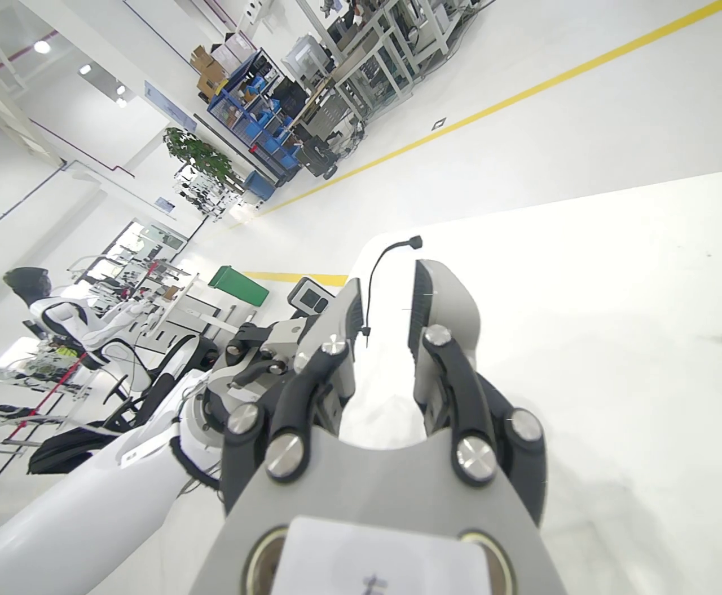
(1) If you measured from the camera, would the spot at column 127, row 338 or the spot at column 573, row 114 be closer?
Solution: spot at column 573, row 114
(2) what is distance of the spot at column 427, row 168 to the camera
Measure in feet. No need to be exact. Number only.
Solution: 7
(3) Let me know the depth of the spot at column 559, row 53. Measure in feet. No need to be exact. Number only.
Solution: 6
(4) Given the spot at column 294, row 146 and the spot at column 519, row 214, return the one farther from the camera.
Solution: spot at column 294, row 146
